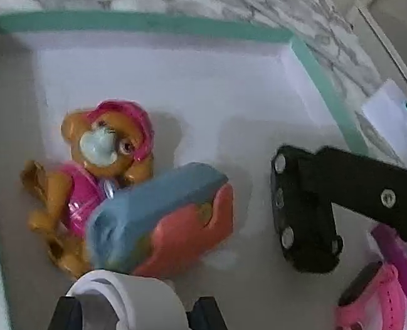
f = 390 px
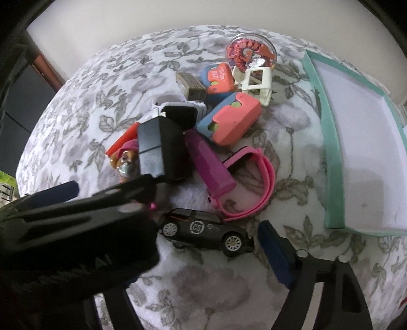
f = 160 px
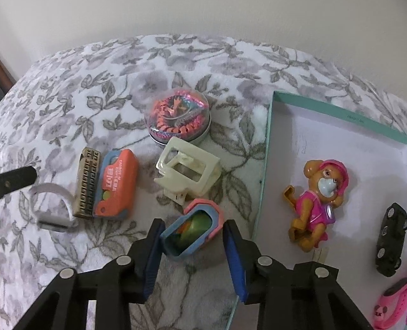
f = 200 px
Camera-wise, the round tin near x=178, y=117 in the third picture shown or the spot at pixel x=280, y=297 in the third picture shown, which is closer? The spot at pixel x=280, y=297 in the third picture shown
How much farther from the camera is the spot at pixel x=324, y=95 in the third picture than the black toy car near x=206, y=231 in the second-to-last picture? 5.1 inches
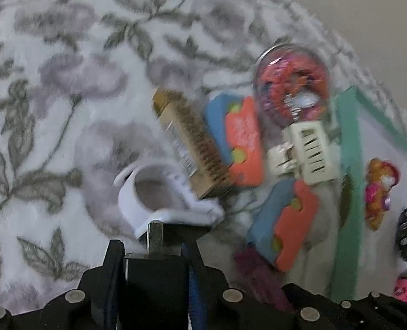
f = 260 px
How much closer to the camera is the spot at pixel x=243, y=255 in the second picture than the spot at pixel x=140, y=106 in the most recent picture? 2.4 inches
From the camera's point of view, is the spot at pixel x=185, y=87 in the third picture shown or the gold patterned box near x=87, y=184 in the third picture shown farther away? The spot at pixel x=185, y=87 in the third picture shown
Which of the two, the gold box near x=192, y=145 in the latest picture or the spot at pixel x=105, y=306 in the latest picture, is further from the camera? The gold box near x=192, y=145 in the latest picture
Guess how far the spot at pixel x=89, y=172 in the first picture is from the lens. About 6.3 inches
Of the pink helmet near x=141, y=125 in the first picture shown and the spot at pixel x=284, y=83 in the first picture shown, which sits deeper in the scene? The spot at pixel x=284, y=83 in the first picture shown
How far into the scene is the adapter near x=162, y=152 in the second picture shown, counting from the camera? About 4.3 inches
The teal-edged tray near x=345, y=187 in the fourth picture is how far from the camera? About 9.5 inches
